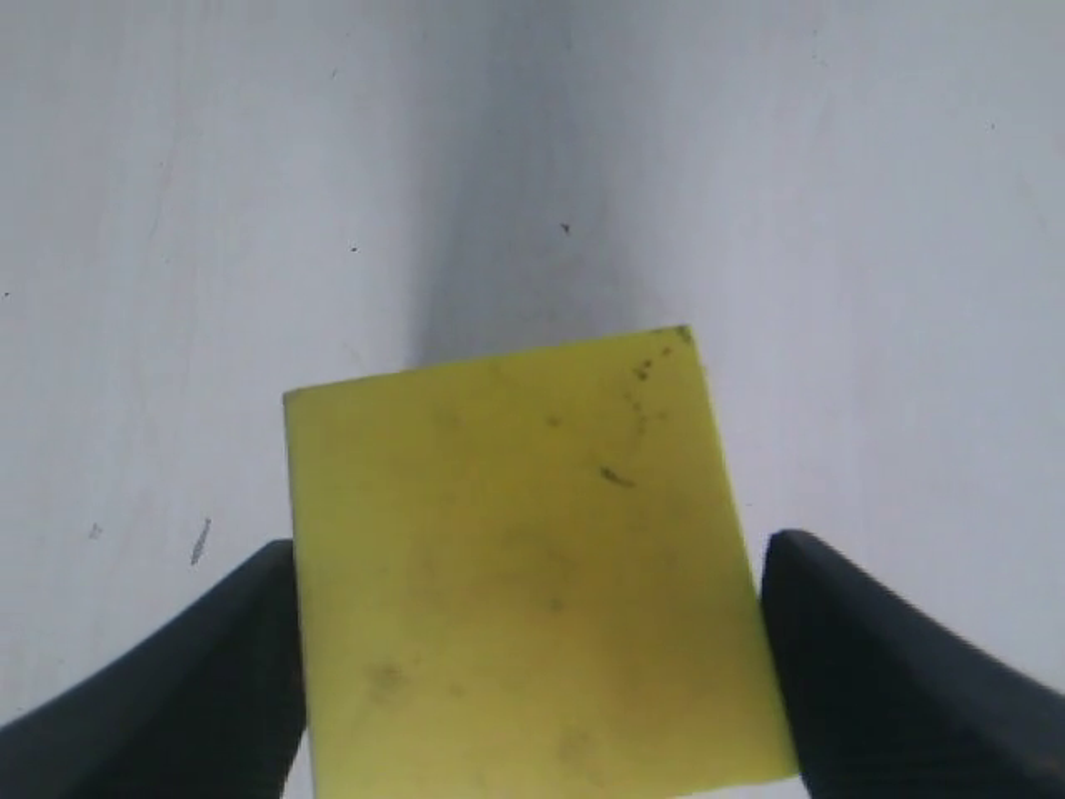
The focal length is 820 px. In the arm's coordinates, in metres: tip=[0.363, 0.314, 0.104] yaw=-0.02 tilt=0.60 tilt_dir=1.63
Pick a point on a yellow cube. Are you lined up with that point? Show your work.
Yellow cube: at (518, 551)
Spot straight below the gripper: (540, 598)
Error right in the picture ≈ -0.003 m
Error up in the picture ≈ 0.007 m
Picture right, in the arm's axes = (cos(yaw), sin(yaw)) = (cos(-0.02), sin(-0.02)) = (1.000, -0.020)
Picture up, in the arm's axes = (-sin(yaw), cos(yaw)) = (0.020, 1.000)
Move = error right × picture right + error up × picture up = -0.003 × (1.000, -0.020) + 0.007 × (0.020, 1.000) = (-0.003, 0.007) m
Goal = tip + move = (0.363, 0.314) + (-0.003, 0.007) = (0.360, 0.321) m
Distance to move = √((-0.003)² + 0.007²) = 0.008 m
Lined up (within 0.02 m)? 0.008 < 0.02, so yes
